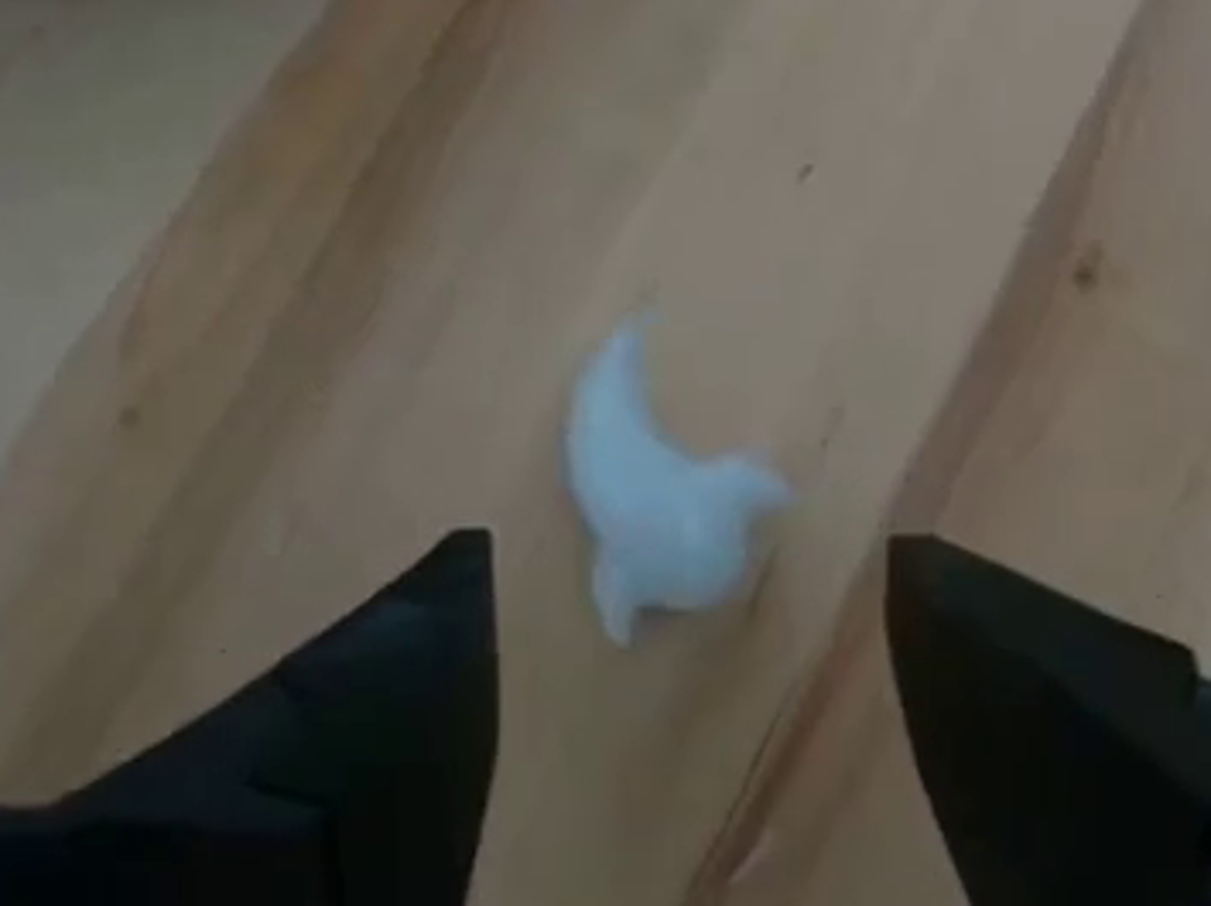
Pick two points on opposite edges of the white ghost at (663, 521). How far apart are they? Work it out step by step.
Physical size ≈ 2.8 cm
Opposite edges: (572, 417), (728, 595)
Apparent size = √((728 - 572)² + (595 - 417)²) = 237 px
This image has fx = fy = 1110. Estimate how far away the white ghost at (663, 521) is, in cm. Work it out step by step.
Depth = focal length · physical size / apparent size = 1110 · 2.8 / 237 = 13.1 cm
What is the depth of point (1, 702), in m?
0.120
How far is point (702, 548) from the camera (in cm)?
13.2
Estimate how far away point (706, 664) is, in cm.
13.1
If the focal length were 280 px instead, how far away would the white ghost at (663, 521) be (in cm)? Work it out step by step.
Depth = focal length · physical size / apparent size = 280 · 2.8 / 237 = 3.3 cm
